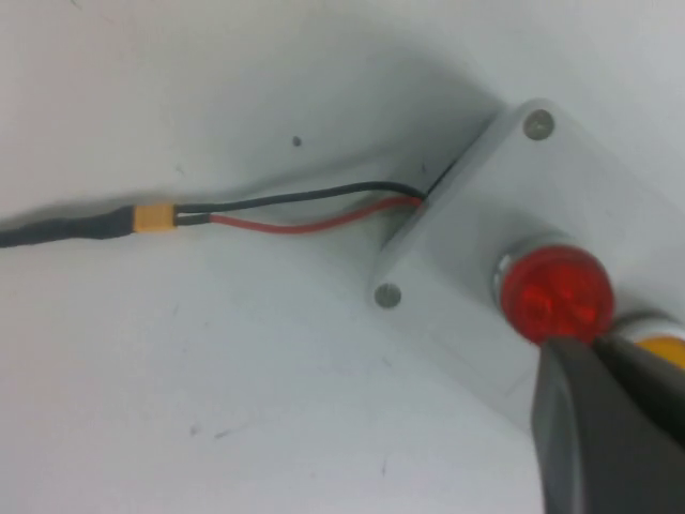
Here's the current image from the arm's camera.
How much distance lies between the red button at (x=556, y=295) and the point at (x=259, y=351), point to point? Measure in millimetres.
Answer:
About 138 mm
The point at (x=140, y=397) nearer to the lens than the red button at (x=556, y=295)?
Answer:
No
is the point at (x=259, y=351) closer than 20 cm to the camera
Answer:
No
